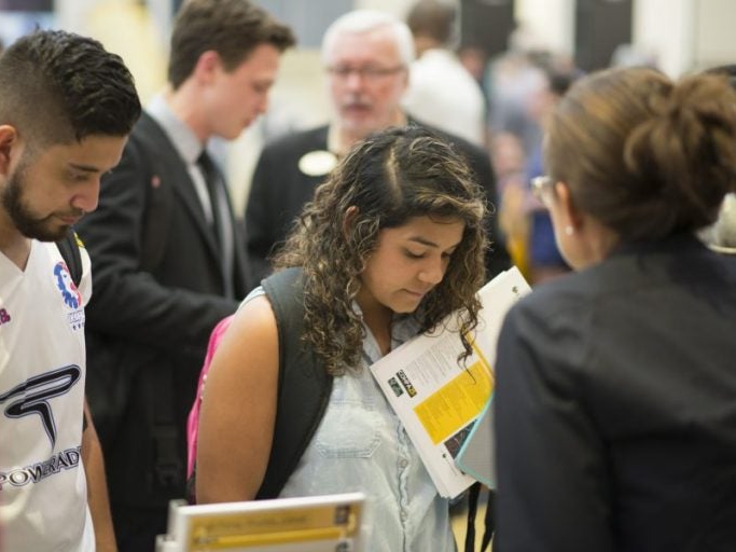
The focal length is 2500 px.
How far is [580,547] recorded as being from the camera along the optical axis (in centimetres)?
305

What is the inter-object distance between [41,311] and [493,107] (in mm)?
17850

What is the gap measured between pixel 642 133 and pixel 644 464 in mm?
410

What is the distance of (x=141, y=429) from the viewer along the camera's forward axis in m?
6.07

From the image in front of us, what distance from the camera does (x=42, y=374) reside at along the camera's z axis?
4.11 m

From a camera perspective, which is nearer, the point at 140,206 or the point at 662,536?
the point at 662,536

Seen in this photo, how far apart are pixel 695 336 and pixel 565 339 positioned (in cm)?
17

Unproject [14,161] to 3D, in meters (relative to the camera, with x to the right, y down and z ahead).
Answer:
(-0.57, -0.18, 4.03)

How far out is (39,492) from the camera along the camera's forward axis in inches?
160

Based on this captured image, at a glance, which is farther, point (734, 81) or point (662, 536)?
point (734, 81)

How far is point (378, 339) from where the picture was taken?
450 cm

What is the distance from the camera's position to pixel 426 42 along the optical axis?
1157cm

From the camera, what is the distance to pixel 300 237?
4.64 m

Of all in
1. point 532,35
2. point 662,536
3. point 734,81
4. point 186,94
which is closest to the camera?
point 662,536

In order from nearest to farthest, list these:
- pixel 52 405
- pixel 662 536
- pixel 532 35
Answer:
1. pixel 662 536
2. pixel 52 405
3. pixel 532 35

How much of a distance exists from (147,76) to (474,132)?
8.93 ft

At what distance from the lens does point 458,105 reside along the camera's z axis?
34.3 feet

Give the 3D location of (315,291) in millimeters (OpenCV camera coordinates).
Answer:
(-91, 27, 4326)

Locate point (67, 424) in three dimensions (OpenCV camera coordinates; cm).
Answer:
(-51, 25, 421)

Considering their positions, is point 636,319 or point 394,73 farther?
point 394,73

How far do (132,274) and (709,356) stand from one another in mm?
3107

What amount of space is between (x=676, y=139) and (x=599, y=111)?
0.37ft

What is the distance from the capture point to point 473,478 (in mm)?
4297
